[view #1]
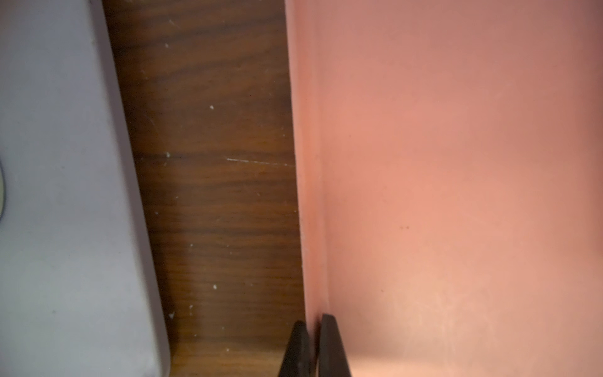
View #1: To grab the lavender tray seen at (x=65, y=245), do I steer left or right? Left, that's it.
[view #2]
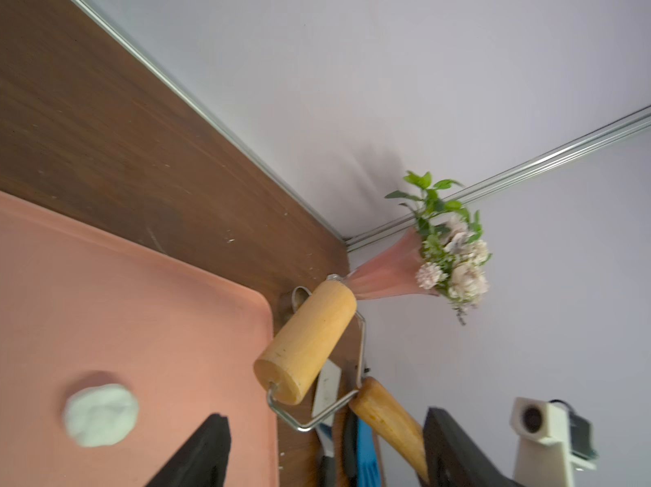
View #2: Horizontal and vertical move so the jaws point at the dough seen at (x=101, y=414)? Adjust 6.4 inches left and 4.3 inches down.
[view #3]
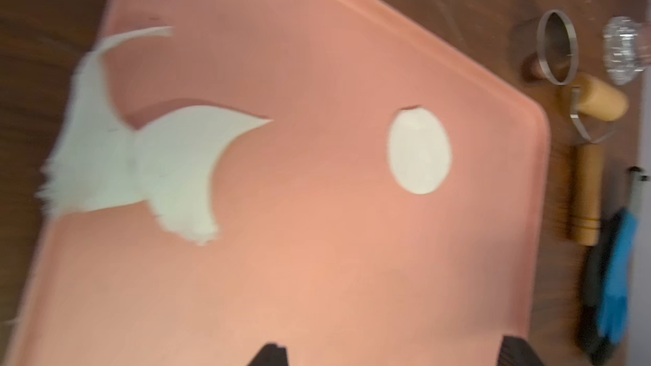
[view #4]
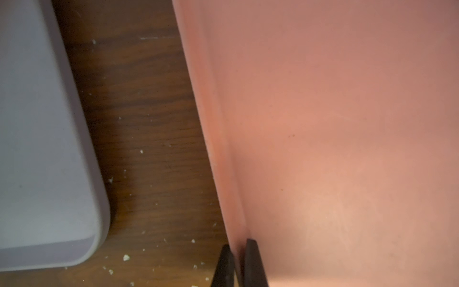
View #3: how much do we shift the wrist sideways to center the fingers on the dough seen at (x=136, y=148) Roughly 4.6 inches left.
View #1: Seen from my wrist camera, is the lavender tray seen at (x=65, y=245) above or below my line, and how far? That's 0.8 inches up, gripper frame.
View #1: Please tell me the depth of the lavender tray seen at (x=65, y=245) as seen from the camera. 4.2 inches from the camera.
